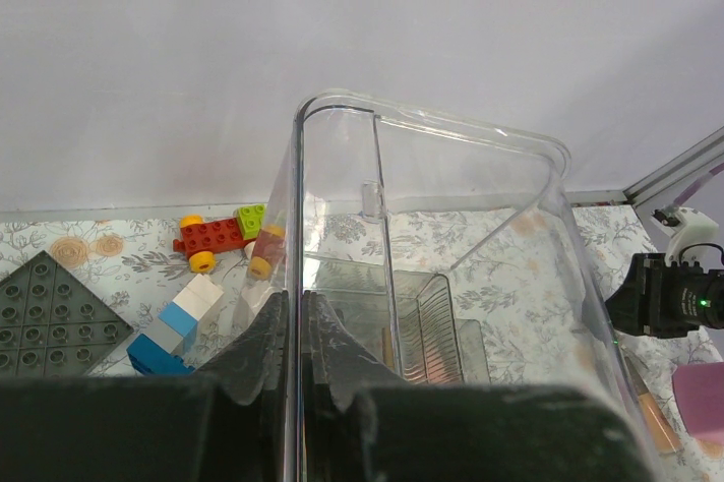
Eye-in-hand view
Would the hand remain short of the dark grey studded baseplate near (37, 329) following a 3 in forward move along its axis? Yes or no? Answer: yes
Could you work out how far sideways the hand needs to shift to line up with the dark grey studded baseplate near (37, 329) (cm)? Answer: left 25.5 cm
